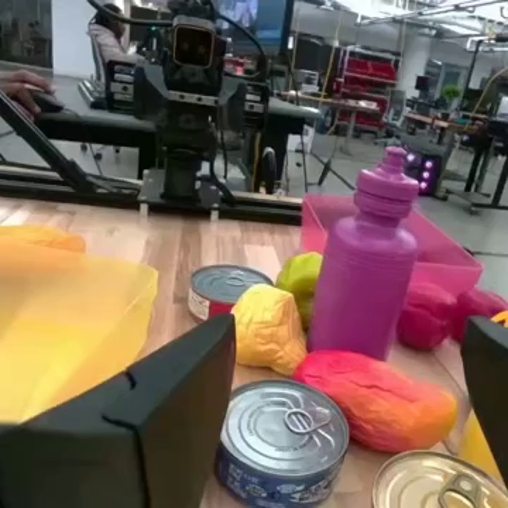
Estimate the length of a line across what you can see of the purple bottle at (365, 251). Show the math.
Actual span: about 6.9 cm
Opposite edges: (328, 242), (412, 263)
Span in pixels = sqrt((412 - 328)^2 + (263 - 242)^2) = 87 px
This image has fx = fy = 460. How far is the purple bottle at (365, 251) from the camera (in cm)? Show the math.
Distance from the camera = focal length * actual span / span in pixels = 460 * 6.9 / 87 = 36.5 cm
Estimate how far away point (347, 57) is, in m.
4.735
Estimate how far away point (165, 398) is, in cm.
6.6
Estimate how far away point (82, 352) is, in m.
0.375
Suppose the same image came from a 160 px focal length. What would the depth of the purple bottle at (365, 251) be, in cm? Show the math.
Distance from the camera = focal length * actual span / span in pixels = 160 * 6.9 / 87 = 12.7 cm
